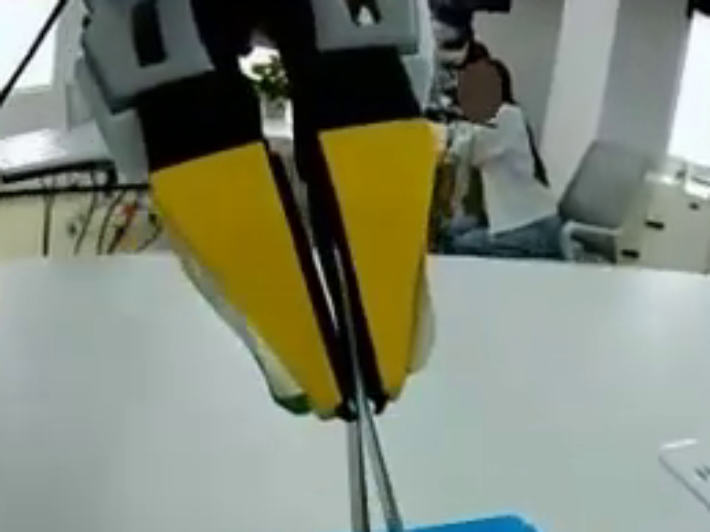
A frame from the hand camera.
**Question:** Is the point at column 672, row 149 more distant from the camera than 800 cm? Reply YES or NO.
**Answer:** NO

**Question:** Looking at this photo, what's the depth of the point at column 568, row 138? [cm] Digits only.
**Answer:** 409

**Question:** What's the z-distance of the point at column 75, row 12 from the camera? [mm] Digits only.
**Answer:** 3656

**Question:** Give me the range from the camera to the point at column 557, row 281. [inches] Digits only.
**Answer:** 30

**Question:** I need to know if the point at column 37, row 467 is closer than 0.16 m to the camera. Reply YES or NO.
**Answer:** NO

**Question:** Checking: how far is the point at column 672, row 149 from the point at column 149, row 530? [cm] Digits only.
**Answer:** 515

